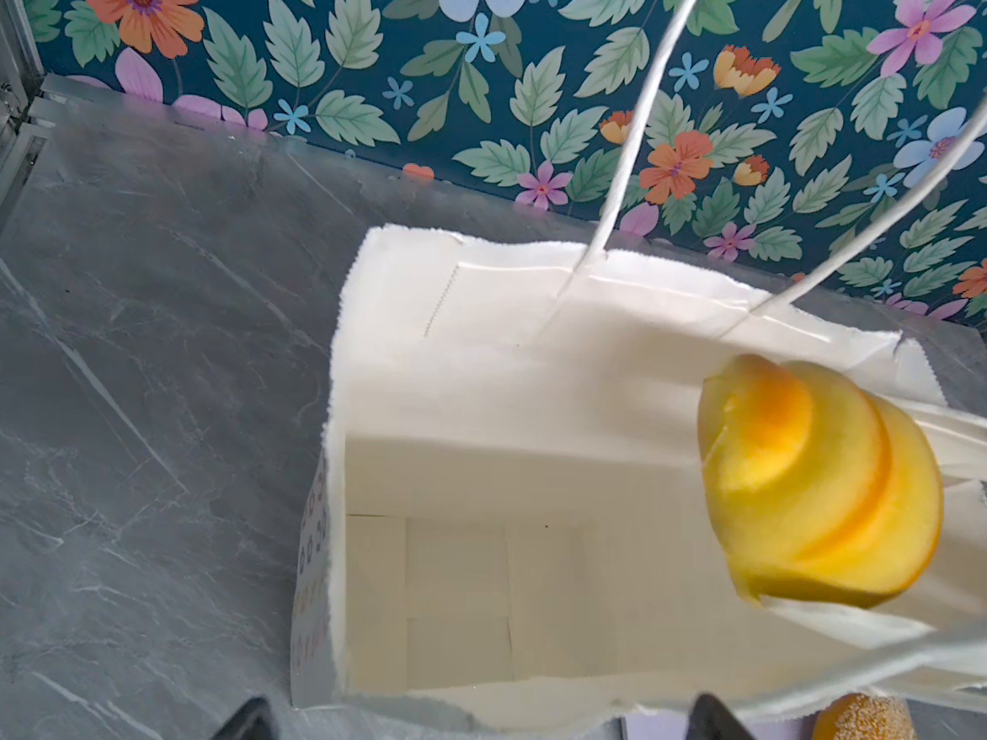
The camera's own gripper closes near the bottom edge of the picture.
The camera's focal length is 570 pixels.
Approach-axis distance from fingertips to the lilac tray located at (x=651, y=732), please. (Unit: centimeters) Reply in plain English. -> To be level with the lilac tray located at (x=651, y=732), the gripper must still advance 19.7 cm.
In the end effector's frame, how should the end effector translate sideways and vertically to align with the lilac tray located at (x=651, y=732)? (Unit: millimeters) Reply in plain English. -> In the end effector's frame, pointing the fingers straight at the lilac tray located at (x=651, y=732) calls for a shift of 119 mm to the right and 283 mm down.
